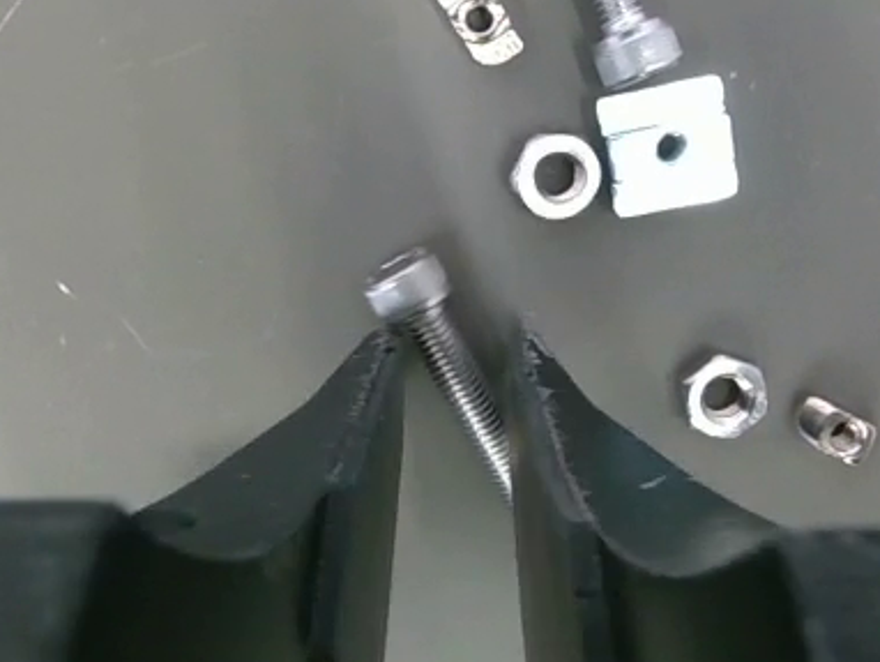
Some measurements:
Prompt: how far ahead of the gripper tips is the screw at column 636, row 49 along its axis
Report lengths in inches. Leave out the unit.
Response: 1.1

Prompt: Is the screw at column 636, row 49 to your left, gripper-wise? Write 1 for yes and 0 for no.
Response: 0

